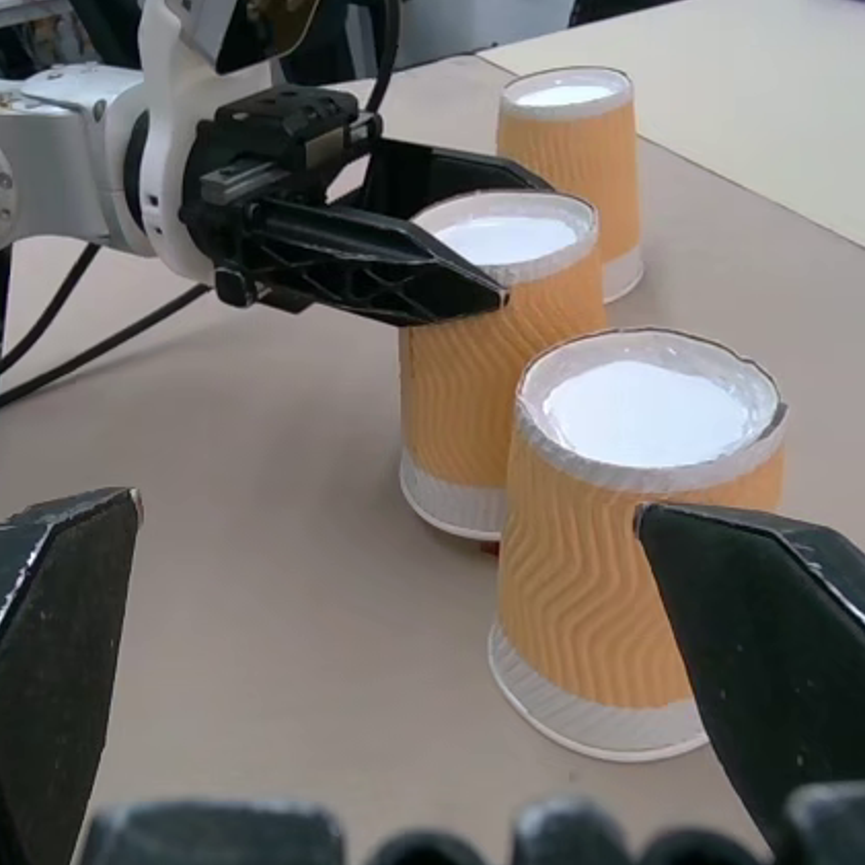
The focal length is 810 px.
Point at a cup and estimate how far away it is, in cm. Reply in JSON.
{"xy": [633, 416], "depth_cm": 16.2}
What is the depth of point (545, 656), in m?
0.188
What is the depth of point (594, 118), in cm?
31.2
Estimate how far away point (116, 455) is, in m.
0.329
